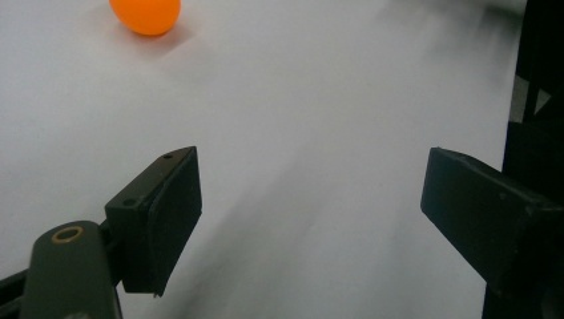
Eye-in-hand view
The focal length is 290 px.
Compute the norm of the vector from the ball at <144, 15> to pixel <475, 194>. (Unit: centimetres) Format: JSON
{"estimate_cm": 18.3}

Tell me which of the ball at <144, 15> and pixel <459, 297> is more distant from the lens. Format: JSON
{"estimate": "ball at <144, 15>"}

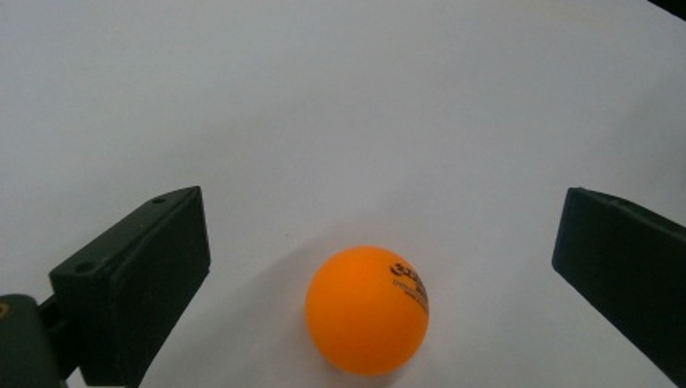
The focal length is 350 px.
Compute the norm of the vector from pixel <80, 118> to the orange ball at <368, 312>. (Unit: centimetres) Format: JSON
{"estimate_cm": 15.9}

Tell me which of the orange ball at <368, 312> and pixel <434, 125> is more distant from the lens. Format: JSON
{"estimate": "pixel <434, 125>"}

